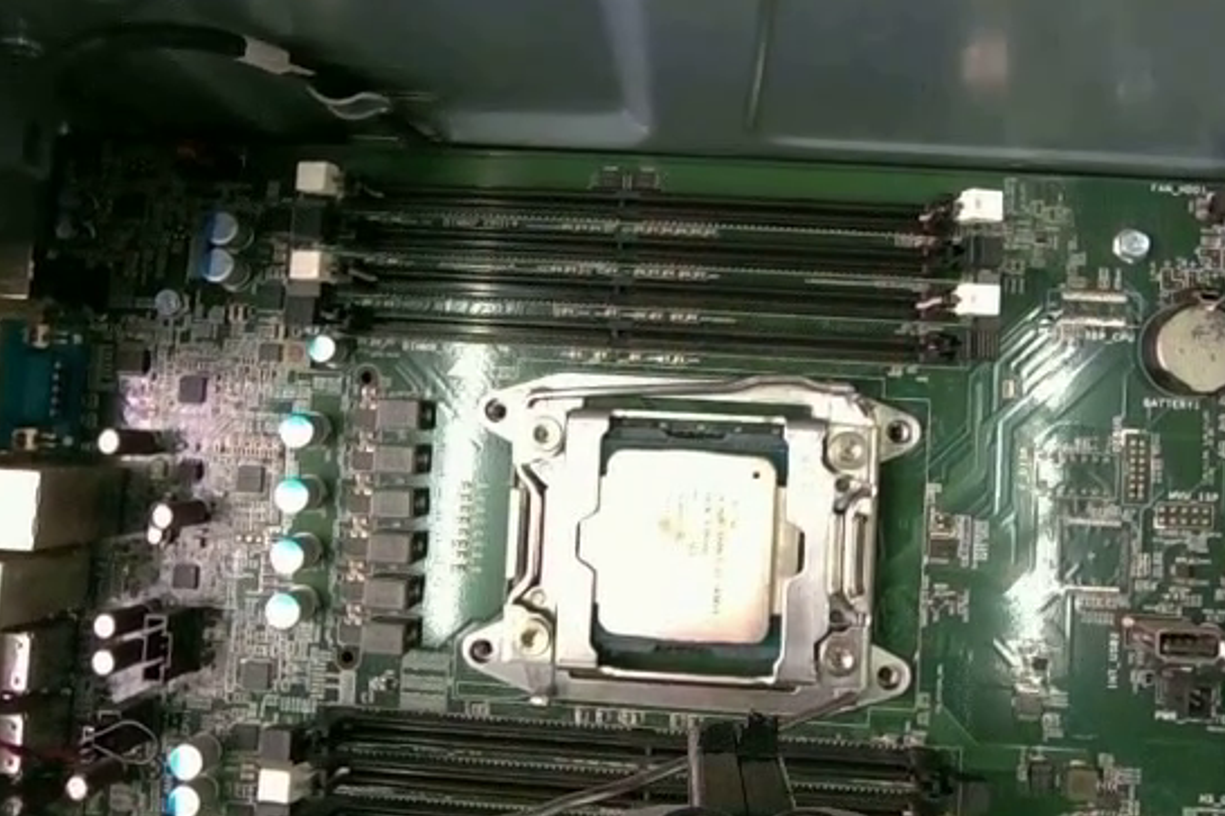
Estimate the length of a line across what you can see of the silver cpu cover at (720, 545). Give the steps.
Real size ≈ 8.0 cm
Edges: (518, 530), (870, 557)
Size in pixels = √((870 − 518)² + (557 − 530)²) = 353 px
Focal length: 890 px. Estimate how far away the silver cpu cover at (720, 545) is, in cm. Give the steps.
Distance = focal length × real size / size in pixels = 890 × 8.0 / 353 = 20.2 cm
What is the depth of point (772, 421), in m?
0.20
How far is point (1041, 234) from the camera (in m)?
0.21
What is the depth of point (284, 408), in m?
0.21
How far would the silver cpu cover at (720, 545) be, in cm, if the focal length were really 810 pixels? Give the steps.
Distance = focal length × real size / size in pixels = 810 × 8.0 / 353 = 18.4 cm
